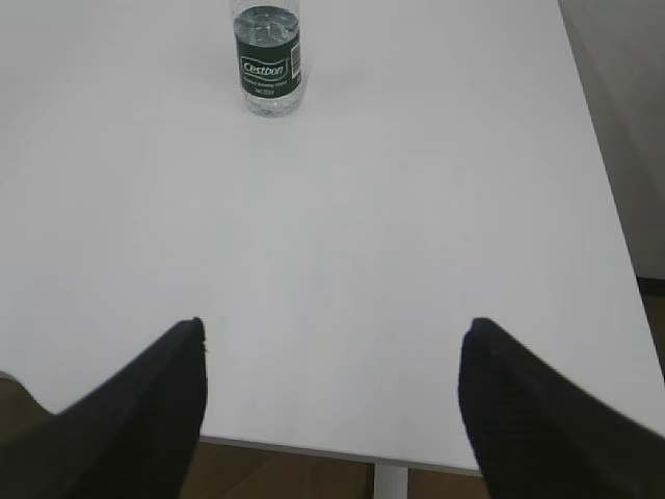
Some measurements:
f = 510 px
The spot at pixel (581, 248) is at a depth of 413 mm.
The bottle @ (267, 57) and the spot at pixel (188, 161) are 115 mm apart.
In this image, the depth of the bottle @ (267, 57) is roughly 437 mm.
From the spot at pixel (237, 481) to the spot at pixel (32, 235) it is 750 mm.
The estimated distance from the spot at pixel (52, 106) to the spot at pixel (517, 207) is 440 mm.
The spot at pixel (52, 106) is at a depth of 491 mm.
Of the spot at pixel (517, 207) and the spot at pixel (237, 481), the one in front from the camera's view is the spot at pixel (517, 207).
